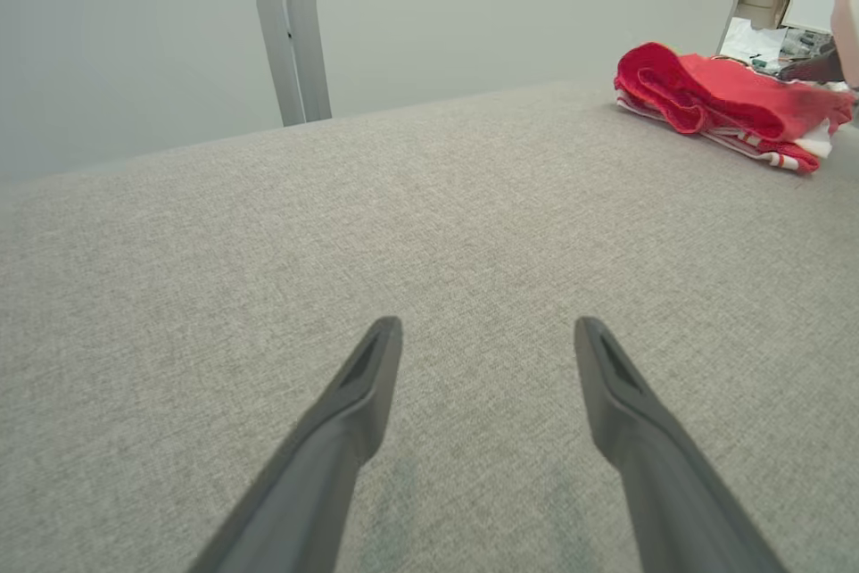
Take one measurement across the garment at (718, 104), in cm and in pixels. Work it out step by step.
True size: about 18.9 cm
Opposite edges: (613, 79), (833, 132)
Size in the image = sqrt((833 - 613)^2 + (132 - 79)^2) = 226 px
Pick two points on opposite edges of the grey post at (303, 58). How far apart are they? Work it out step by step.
True size: about 7.3 cm
Opposite edges: (269, 63), (323, 56)
Size in the image = sqrt((323 - 269)^2 + (63 - 56)^2) = 54 px
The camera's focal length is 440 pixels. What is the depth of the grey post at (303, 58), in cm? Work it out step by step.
Depth = focal length * true size / size in the image = 440 * 7.3 / 54 = 59.5 cm
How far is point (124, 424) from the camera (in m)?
0.13
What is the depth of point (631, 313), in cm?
18.6
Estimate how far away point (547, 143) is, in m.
0.31
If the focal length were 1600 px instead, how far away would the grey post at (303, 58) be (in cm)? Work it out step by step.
Depth = focal length * true size / size in the image = 1600 * 7.3 / 54 = 216.3 cm
